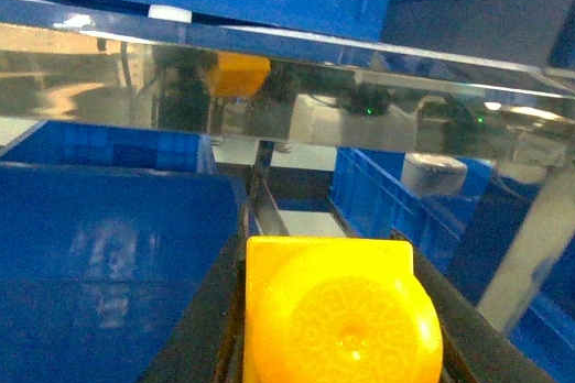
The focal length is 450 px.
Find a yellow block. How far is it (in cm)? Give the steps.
Location: (340, 324)
Edges: (246, 321), (438, 321)
Size in the image = 438 - 246 = 192 px
True size: about 2.9 cm
Depth = focal length * true size / size in the image = 450 * 2.9 / 192 = 6.8 cm
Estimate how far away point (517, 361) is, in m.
0.065
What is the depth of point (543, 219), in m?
0.249
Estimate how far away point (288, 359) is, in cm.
6.4
